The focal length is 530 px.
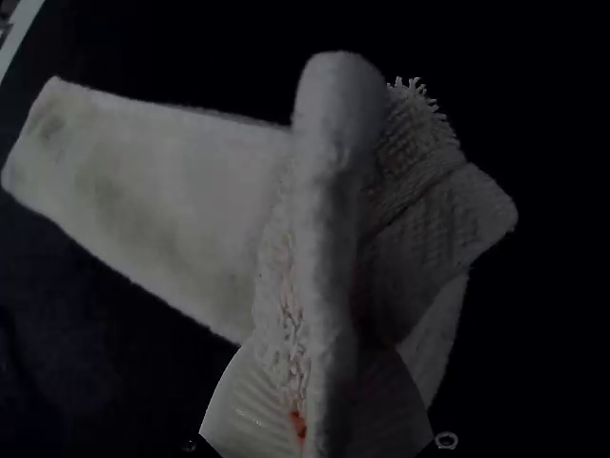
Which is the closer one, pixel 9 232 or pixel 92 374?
pixel 92 374

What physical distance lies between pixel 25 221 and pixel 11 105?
0.572 feet

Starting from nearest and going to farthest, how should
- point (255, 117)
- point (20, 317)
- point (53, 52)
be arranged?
point (255, 117) → point (20, 317) → point (53, 52)

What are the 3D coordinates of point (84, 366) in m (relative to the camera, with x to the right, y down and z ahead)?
(-0.145, 0.081, 0.298)

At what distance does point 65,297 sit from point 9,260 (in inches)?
4.24

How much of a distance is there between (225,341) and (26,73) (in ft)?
1.354

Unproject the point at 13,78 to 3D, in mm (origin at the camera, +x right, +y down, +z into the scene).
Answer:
(-341, -183, 481)

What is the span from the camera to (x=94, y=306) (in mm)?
303

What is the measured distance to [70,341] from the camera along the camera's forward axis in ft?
1.020

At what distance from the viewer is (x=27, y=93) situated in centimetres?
44.2

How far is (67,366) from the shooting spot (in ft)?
1.010

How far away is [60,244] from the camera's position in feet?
1.112

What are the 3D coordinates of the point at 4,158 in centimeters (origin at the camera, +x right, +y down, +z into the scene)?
(-30.3, -7.9, 42.7)

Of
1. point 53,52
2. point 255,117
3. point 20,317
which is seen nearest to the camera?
point 255,117

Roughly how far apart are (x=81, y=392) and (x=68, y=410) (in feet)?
0.075

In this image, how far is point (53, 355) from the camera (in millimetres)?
318

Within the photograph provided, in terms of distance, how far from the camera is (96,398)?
0.936 ft

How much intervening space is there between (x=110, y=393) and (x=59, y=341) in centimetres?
6.9

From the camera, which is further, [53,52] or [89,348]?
[53,52]

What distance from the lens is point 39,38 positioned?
0.472 metres

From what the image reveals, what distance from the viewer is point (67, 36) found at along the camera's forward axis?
0.426m

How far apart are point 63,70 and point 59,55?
3.2 cm

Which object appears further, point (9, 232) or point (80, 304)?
point (9, 232)
